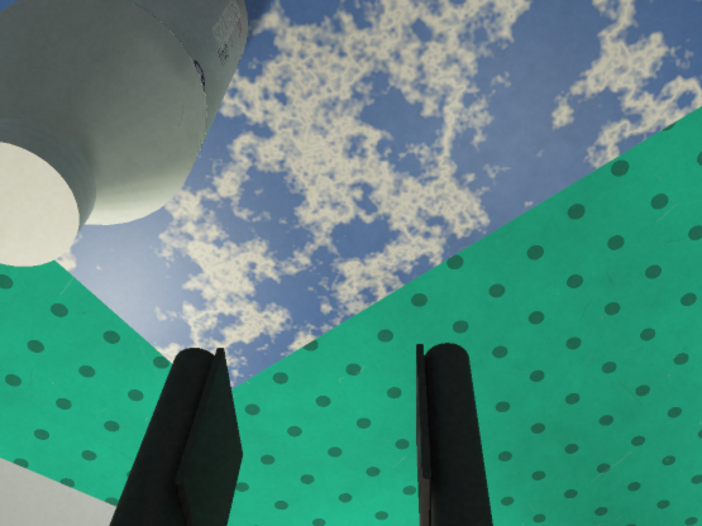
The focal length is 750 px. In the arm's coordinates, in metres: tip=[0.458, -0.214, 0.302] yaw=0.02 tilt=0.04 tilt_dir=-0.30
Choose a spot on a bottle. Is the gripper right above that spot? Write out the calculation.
Bottle: pixel (104, 110)
Spot straight below the gripper: above the picture
Error right in the picture ~ -0.057 m
Error up in the picture ~ 0.005 m (as if seen from straight overhead; perspective puts the point's pixel below the landing spot)
Picture right, in the arm's axes = (cos(yaw), sin(yaw)) = (cos(0.02), sin(0.02)) = (1.000, 0.020)
Picture up, in the arm's axes = (-sin(yaw), cos(yaw)) = (-0.020, 1.000)
Move = error right * picture right + error up * picture up = -0.057 * (1.000, 0.020) + 0.005 * (-0.020, 1.000) = (-0.057, 0.004) m
New position = tip + move = (0.458, -0.214) + (-0.057, 0.004) = (0.401, -0.210) m
Distance to move = sqrt((-0.057)**2 + 0.004**2) = 0.057 m
Lined up (within 0.02 m)? 0.057 >= 0.02, so no
